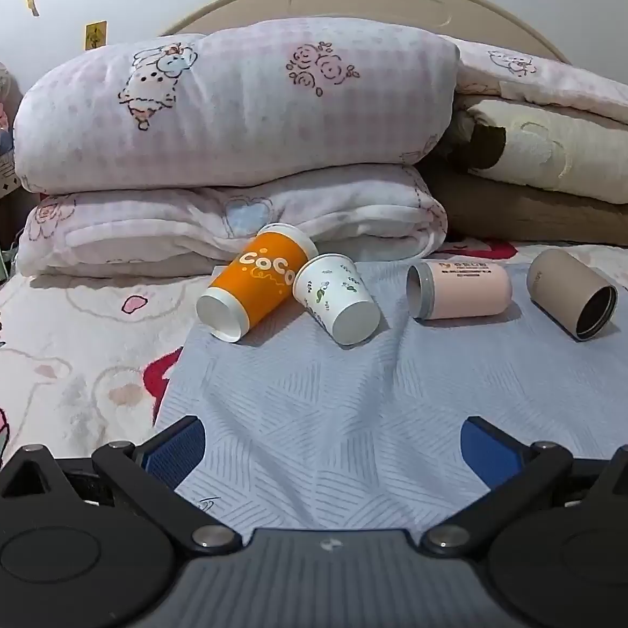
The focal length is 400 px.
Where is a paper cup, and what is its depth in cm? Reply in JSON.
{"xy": [330, 289], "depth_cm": 38.2}
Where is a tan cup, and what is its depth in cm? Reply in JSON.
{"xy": [563, 286], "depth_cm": 38.9}
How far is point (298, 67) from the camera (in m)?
0.395
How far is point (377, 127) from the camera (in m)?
0.446
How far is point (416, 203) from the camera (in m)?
0.499
